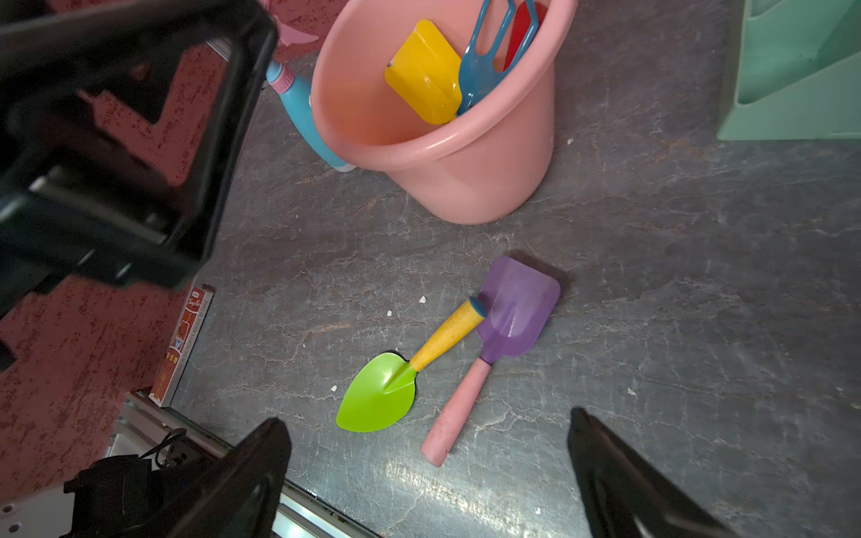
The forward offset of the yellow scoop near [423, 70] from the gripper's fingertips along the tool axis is 318 millimetres.
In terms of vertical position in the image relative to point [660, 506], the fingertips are further up.
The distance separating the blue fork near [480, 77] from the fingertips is 305 millimetres.
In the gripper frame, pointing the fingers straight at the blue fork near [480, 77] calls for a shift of 52 millimetres right and 108 millimetres up.
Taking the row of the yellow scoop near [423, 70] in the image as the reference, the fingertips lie below it.
